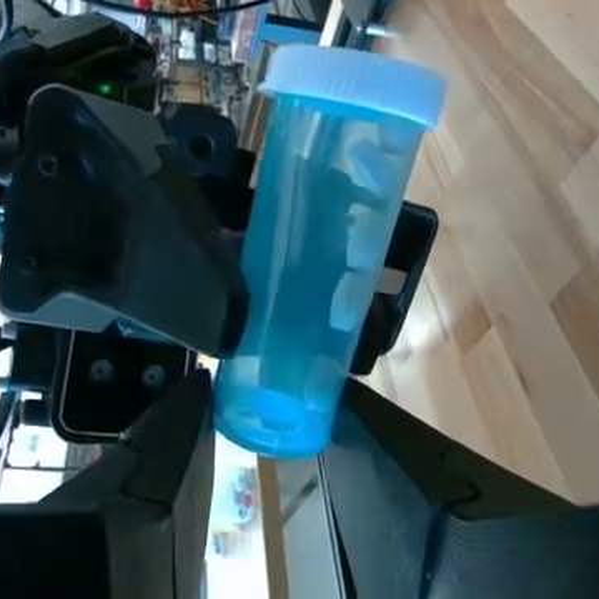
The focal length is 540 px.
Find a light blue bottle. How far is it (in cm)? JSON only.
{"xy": [355, 100], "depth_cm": 7.5}
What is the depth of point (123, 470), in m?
0.066
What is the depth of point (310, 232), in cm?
8.3
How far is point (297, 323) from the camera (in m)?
0.087
